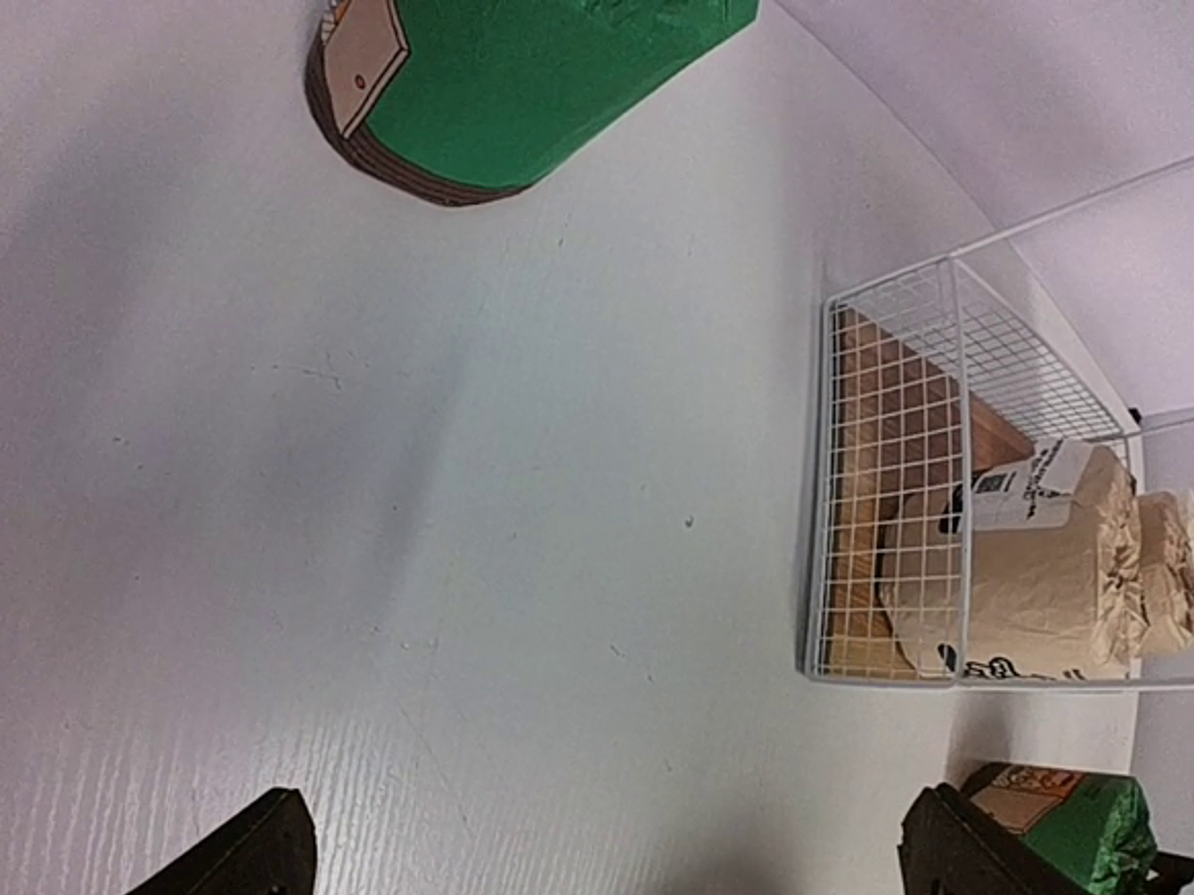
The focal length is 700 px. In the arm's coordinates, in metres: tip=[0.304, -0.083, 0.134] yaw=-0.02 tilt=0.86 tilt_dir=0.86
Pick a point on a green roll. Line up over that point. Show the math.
Green roll: pixel (459, 101)
Spot straight below the gripper: (357, 713)
Error right in the picture ~ -0.003 m
Error up in the picture ~ 0.175 m
Picture right, in the arm's axes = (cos(yaw), sin(yaw)) = (cos(-0.02), sin(-0.02)) = (1.000, -0.020)
Picture up, in the arm's axes = (-sin(yaw), cos(yaw)) = (0.020, 1.000)
Move = error right * picture right + error up * picture up = -0.003 * (1.000, -0.020) + 0.175 * (0.020, 1.000) = (0.000, 0.175) m
Goal = tip + move = (0.304, -0.083) + (0.000, 0.175) = (0.304, 0.092) m
Length of the move = sqrt(0.000**2 + 0.175**2) = 0.175 m
Lined up before moving (within 0.02 m)? 0.175 >= 0.02, so no
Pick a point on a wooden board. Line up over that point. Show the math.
Wooden board: pixel (898, 418)
Spot straight below the gripper: (357, 713)
Error right in the picture ~ 0.271 m
Error up in the picture ~ 0.133 m
Picture right, in the arm's axes = (cos(yaw), sin(yaw)) = (cos(-0.02), sin(-0.02)) = (1.000, -0.020)
Picture up, in the arm's axes = (-sin(yaw), cos(yaw)) = (0.020, 1.000)
Move = error right * picture right + error up * picture up = 0.271 * (1.000, -0.020) + 0.133 * (0.020, 1.000) = (0.274, 0.128) m
Goal = tip + move = (0.304, -0.083) + (0.274, 0.128) = (0.578, 0.045) m
Length of the move = sqrt(0.274**2 + 0.128**2) = 0.302 m
Lined up before moving (within 0.02 m)? 0.302 >= 0.02, so no
